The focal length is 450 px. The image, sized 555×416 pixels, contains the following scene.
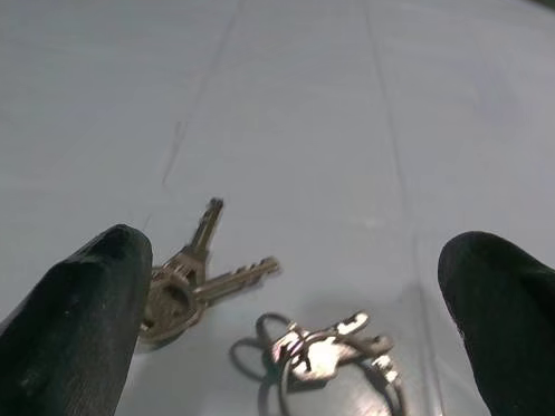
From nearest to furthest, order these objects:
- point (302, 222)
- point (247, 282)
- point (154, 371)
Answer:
point (154, 371), point (247, 282), point (302, 222)

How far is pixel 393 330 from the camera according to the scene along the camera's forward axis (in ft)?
0.513

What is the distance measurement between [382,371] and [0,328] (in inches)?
4.47

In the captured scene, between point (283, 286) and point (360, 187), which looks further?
point (360, 187)

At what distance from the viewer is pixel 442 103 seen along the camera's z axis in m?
0.315

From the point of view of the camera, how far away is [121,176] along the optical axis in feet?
0.598

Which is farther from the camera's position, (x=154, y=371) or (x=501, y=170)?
(x=501, y=170)

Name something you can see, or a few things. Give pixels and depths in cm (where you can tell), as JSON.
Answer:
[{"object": "keys", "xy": [194, 279], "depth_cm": 14.9}, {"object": "silver key ring", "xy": [332, 402]}]

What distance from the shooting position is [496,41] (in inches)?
18.13

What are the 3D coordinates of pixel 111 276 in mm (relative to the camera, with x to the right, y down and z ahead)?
(-29, 12, 77)

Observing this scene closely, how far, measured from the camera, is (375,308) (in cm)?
16.2

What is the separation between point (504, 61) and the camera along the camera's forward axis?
41.7 centimetres

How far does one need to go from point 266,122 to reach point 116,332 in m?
0.177

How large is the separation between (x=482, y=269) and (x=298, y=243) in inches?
3.73

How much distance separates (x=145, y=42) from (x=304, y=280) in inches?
7.53

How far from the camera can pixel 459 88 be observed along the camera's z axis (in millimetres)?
344

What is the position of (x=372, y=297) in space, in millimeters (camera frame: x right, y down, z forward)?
(34, 33, 166)

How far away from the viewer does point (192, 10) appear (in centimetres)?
33.3
